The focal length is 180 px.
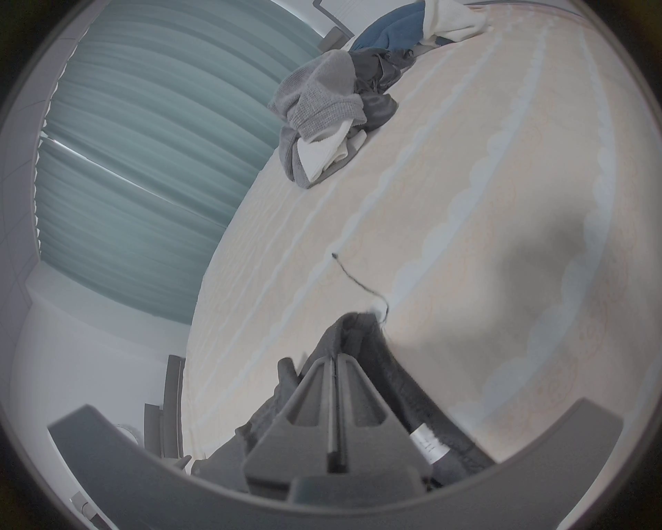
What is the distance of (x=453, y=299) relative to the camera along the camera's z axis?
8.2 centimetres

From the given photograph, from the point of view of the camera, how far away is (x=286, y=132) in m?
0.270

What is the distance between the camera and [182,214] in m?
1.220

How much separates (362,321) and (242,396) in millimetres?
222

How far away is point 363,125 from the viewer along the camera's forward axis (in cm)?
18.8

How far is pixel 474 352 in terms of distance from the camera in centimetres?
6.5

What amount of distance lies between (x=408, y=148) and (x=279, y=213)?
254mm

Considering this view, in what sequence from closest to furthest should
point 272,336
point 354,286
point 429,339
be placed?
point 429,339
point 354,286
point 272,336

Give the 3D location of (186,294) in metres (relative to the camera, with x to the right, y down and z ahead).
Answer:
(-1.652, 0.333, 1.692)

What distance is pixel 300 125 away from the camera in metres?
0.182

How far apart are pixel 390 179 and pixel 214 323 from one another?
1.761 ft

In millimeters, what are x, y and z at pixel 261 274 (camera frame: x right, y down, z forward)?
(-112, 15, 281)

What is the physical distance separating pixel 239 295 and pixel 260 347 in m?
0.162

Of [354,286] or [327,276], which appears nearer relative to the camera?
[354,286]

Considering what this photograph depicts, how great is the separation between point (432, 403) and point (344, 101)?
266 mm

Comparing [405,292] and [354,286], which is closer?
[405,292]

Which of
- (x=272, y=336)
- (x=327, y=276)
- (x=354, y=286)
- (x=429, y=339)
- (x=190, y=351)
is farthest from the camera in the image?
(x=190, y=351)

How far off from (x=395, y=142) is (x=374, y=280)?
14.8cm

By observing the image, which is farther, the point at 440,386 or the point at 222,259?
the point at 222,259

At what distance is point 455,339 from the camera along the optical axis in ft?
0.243

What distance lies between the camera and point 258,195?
2.062 feet

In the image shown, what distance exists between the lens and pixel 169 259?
54.82 inches

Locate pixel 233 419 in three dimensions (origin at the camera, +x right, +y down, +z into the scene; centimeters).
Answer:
(-14.6, 23.2, 19.7)
